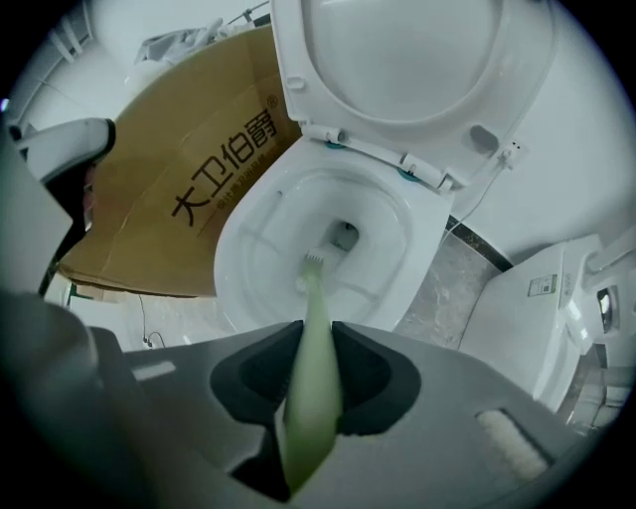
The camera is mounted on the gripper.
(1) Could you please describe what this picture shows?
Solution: A gripper holds a pale green brush-like object over a white toilet, with a large brown cardboard sheet or box to the left and a white bin-like object to the right.
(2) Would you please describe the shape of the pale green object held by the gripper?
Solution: It is long and slender, with a wider handle that narrows towards a bristled tip.
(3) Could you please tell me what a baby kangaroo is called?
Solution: A baby kangaroo is called a joey.
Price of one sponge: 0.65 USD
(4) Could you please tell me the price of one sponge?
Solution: One sponge costs 0.65 USD.
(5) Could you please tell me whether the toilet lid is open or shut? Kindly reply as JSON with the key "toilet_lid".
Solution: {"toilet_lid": "open"}
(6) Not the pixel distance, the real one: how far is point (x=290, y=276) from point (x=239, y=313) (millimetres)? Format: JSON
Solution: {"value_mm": 145}
